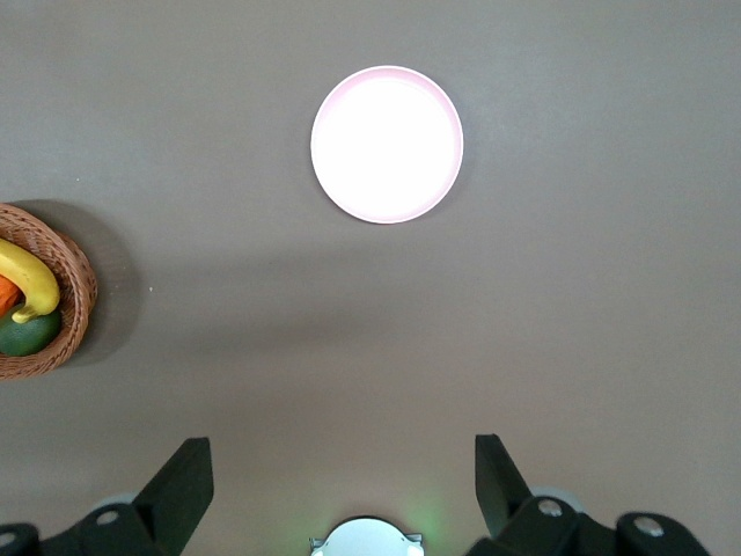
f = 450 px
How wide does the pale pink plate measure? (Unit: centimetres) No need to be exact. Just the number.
20
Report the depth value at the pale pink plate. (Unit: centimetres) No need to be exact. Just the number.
59
